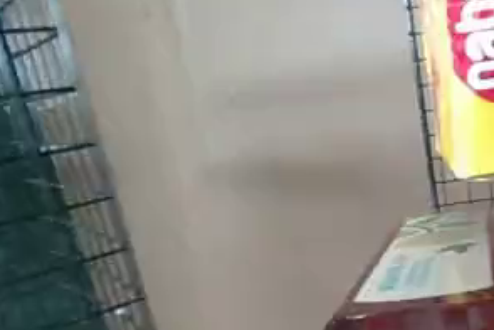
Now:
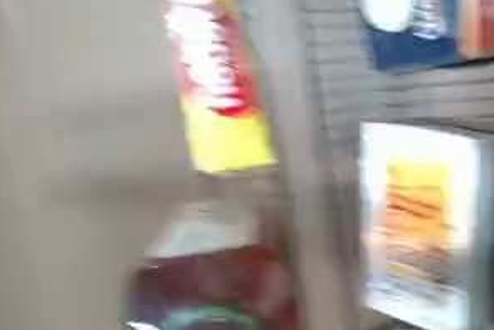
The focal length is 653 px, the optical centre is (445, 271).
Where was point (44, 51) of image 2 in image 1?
[213, 32]
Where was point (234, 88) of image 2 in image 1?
out of view
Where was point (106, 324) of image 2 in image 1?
[265, 315]
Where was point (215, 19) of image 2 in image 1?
out of view
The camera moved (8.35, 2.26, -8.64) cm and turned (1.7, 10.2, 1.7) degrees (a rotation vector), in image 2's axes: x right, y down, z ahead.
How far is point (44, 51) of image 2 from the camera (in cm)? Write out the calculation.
Match in image 1: (213, 32)
Lens distortion: too large to triangulate
Estimated depth: about 82.8 cm
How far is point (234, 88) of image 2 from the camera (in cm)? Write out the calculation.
Match in image 1: out of view, so can't triangulate
Estimated depth: about 32.5 cm
